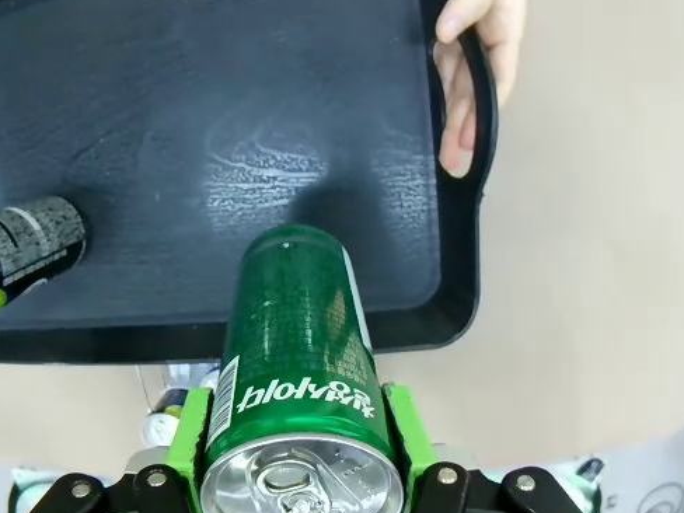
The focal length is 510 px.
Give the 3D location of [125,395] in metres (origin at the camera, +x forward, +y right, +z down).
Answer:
(0.567, -0.262, 0.171)

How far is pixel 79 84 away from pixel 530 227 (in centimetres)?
44.1

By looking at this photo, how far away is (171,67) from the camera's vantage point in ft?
0.971

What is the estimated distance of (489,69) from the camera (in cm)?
26.3

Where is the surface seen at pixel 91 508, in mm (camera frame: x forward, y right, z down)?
(85, -50, 51)

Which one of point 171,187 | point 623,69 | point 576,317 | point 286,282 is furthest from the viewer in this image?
point 576,317

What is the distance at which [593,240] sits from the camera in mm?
516

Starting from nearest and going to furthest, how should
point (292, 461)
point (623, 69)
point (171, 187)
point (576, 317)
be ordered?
point (292, 461) → point (171, 187) → point (623, 69) → point (576, 317)

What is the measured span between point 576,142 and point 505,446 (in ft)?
1.194

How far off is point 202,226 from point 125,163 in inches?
2.65

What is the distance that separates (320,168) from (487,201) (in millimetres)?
254

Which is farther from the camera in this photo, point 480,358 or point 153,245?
point 480,358

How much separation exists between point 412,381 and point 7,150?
45.9cm

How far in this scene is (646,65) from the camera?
0.471 m

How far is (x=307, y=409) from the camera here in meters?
0.110

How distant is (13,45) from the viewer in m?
0.288

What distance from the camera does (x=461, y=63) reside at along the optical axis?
27.5cm

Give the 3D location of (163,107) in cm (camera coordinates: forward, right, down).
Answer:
(30.2, -11.3, -9.5)

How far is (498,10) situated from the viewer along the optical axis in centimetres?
26.0

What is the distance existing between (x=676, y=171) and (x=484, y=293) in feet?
0.901

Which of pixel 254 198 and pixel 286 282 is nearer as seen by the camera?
pixel 286 282

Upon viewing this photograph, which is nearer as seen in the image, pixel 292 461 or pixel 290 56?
pixel 292 461

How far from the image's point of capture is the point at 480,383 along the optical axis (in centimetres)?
55.5
